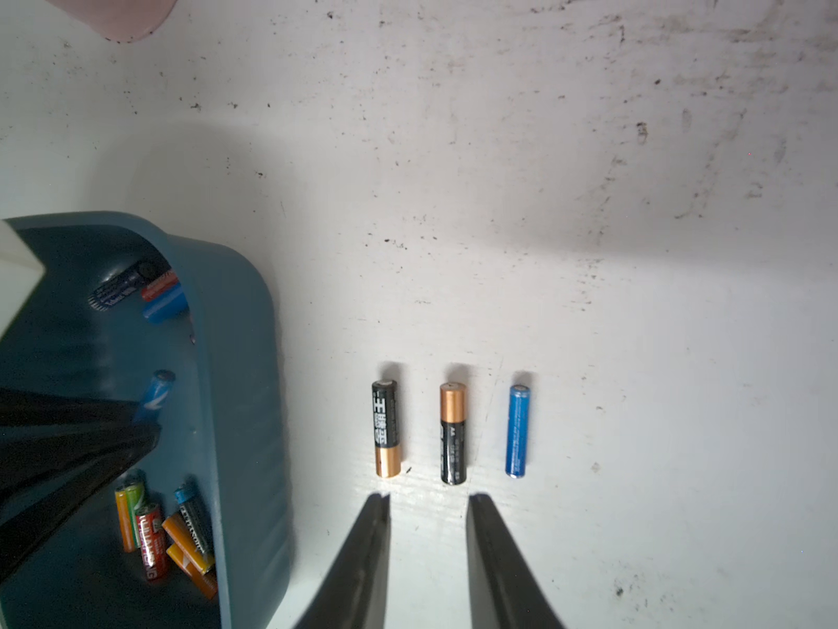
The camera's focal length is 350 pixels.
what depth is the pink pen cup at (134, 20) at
20.1 cm.
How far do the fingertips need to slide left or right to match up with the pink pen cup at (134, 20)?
16.5 cm left.
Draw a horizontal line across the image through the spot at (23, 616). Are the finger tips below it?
No.
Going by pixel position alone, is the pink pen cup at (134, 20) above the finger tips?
Yes.
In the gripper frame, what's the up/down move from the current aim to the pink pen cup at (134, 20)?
13.8 cm up.
